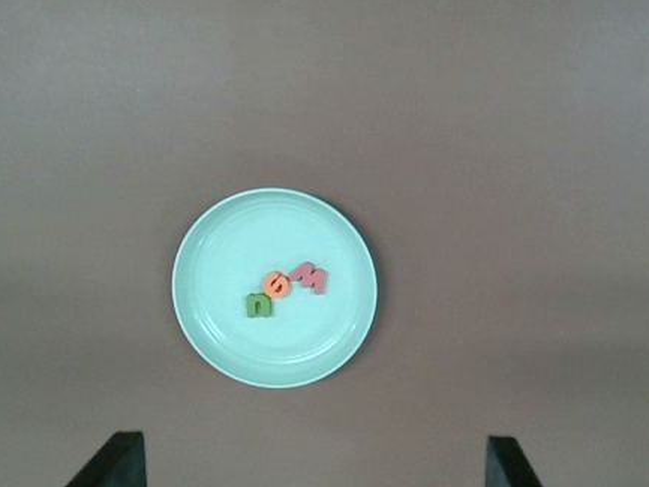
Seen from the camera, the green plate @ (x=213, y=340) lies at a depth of twenty-three inches.
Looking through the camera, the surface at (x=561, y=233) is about twenty-two inches away.
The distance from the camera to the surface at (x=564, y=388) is twenty-three inches.
